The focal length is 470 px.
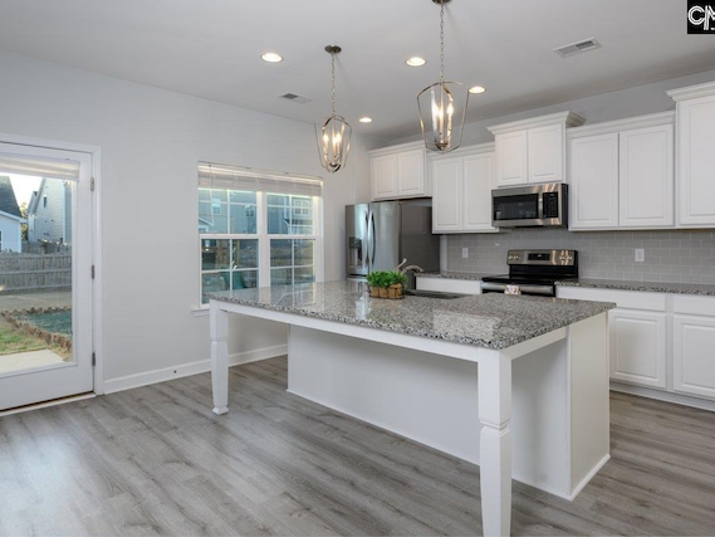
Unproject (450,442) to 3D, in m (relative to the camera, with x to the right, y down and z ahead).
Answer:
(0.52, 0.97, 2.62)

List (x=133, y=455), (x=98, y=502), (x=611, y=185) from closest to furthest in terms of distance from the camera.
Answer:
1. (x=98, y=502)
2. (x=133, y=455)
3. (x=611, y=185)

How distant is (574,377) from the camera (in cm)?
218

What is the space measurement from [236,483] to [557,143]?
12.1 feet

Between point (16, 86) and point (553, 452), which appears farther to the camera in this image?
point (16, 86)

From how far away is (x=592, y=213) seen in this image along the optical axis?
13.2ft

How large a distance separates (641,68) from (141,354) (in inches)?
183

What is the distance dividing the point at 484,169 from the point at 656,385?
2.46 m

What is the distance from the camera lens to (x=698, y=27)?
9.62 feet

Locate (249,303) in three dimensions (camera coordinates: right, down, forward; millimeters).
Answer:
(-669, 217, 2865)

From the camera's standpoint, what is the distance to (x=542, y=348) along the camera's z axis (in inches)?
87.5

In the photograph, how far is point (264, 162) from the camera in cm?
479

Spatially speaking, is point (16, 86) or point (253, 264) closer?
point (16, 86)

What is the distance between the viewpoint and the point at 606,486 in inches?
90.0

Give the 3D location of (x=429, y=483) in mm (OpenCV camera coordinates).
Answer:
(353, 1064, 2312)

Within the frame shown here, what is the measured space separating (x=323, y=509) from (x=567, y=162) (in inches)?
138

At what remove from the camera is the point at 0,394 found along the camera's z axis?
3.25 metres

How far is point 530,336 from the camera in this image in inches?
71.2

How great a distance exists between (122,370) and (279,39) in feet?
9.36

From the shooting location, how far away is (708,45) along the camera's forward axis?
10.6ft

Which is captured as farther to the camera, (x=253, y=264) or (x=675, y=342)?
(x=253, y=264)

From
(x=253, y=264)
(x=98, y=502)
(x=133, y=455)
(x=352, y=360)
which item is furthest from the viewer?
(x=253, y=264)

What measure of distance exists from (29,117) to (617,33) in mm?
4075
